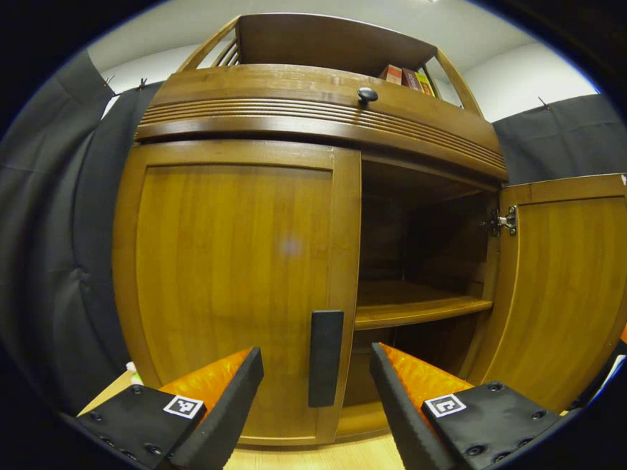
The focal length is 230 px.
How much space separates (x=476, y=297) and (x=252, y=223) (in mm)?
401

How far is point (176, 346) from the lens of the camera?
19.2 cm

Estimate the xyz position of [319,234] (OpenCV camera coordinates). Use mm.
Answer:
(6, -1, 231)

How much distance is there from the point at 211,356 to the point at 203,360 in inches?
0.52

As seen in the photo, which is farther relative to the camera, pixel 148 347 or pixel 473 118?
pixel 473 118

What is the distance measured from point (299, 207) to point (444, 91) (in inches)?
23.38

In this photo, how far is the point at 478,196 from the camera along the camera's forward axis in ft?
1.119

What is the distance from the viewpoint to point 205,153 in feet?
0.683

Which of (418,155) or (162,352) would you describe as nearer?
(162,352)

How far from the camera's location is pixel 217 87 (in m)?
0.214

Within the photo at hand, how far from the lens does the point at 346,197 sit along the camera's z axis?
236 millimetres

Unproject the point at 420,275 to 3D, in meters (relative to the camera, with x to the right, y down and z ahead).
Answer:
(0.273, 0.115, 0.527)

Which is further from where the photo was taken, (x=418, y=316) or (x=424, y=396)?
(x=418, y=316)

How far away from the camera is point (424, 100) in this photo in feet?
0.867

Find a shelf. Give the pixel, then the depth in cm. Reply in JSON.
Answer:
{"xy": [415, 310], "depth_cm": 29.5}

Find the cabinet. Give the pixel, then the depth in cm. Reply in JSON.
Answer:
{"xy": [322, 115], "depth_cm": 23.0}

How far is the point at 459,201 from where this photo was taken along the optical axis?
400 mm

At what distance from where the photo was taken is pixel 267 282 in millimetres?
217

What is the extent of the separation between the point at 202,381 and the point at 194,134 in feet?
0.841
